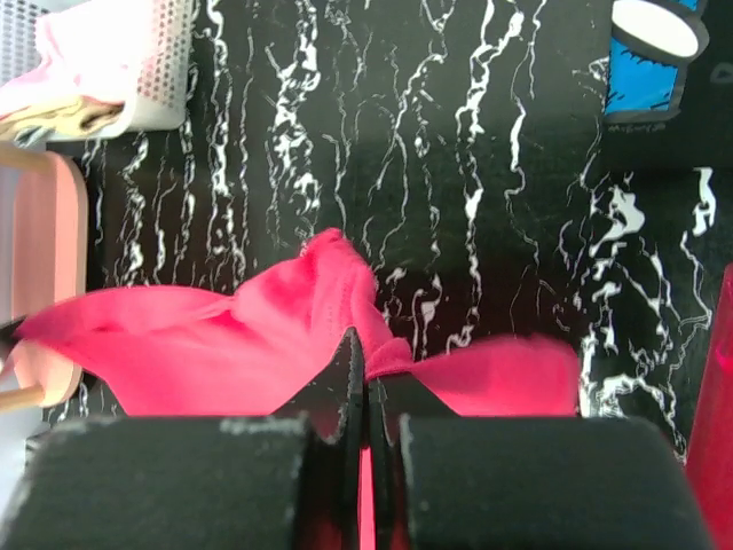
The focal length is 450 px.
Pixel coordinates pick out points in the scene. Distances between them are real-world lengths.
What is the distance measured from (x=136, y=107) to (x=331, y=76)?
0.719 ft

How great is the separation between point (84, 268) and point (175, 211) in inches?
7.72

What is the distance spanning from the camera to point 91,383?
691 mm

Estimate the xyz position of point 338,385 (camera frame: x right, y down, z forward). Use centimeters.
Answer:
(-0.7, 2.2, 9.5)

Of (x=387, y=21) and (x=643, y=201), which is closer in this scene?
(x=643, y=201)

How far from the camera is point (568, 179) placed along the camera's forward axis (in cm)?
37.8

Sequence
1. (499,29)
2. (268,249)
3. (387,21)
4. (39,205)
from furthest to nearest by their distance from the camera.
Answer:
(39,205) > (268,249) > (387,21) > (499,29)

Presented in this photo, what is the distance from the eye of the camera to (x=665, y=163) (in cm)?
32.5

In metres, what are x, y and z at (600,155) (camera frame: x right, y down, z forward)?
(0.189, -0.103, 0.367)

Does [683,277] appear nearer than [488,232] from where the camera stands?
Yes

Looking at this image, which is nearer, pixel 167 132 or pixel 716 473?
pixel 716 473

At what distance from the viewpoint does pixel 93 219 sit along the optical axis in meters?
0.679

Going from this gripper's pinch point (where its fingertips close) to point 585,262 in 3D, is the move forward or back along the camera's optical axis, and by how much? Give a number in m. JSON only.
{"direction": "forward", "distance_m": 0.224}

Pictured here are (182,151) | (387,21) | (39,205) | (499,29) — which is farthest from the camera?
(39,205)

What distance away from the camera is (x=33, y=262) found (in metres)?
0.703

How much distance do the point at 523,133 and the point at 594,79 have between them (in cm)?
6.8

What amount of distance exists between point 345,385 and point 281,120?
0.477m

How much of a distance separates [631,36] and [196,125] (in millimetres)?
486

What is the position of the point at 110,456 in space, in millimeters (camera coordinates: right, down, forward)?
(-19, 13, 32)

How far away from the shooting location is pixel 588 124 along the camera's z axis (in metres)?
0.370

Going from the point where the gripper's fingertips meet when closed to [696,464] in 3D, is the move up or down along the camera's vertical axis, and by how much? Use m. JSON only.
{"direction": "down", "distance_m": 0.122}

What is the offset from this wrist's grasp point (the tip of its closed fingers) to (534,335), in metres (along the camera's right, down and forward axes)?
(0.145, 0.029, 0.243)

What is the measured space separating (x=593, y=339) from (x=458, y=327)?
11.6 cm

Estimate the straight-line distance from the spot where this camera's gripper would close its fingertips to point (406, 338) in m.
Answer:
0.304

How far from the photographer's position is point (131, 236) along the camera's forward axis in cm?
63.9

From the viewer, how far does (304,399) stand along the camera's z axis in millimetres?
87

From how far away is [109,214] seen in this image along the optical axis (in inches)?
26.03
